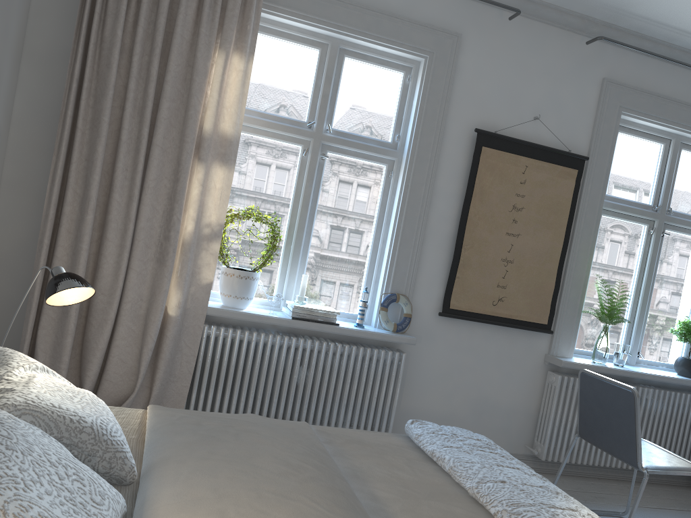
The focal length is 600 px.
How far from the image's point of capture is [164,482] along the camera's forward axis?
1326mm

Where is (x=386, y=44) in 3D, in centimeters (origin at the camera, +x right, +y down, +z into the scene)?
(23, -128, 340)

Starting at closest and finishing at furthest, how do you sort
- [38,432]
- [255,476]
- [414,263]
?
[38,432], [255,476], [414,263]

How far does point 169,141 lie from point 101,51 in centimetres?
51

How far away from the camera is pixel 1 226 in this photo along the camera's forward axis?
9.80ft

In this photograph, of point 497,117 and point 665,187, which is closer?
point 497,117

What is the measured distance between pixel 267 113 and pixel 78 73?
99cm

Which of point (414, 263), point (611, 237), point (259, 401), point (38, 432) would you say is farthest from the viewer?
point (611, 237)

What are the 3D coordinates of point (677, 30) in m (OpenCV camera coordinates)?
(1.98, -1.43, 3.57)

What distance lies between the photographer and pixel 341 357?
3410 millimetres

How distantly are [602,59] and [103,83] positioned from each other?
2.95 m

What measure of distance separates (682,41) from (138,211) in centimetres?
338

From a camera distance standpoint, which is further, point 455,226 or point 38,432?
point 455,226

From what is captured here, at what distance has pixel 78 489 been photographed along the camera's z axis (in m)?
1.06

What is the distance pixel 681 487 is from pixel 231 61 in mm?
3974

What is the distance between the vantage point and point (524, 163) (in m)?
3.63

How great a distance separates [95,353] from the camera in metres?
2.85

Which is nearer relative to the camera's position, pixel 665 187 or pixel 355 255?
pixel 355 255

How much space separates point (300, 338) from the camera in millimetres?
3284

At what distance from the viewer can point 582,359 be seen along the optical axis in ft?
12.9

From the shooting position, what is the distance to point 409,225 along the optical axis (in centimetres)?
351

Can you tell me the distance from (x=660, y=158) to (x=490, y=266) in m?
1.51

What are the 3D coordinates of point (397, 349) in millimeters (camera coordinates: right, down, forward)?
(306, 468, 3542)
